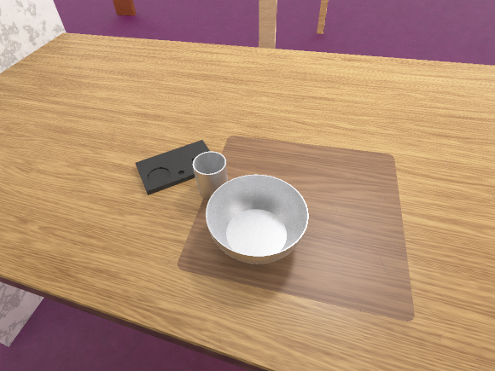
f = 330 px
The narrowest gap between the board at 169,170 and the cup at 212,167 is 1.6 cm.
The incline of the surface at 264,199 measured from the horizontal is 54 degrees.
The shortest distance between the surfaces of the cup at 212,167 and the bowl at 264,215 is 2.1 cm.
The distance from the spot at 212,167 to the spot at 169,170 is 8.4 cm.
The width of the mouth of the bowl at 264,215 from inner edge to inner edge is 13.3 cm.
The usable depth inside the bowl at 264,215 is 5.1 cm.
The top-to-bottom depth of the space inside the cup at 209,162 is 5.4 cm.
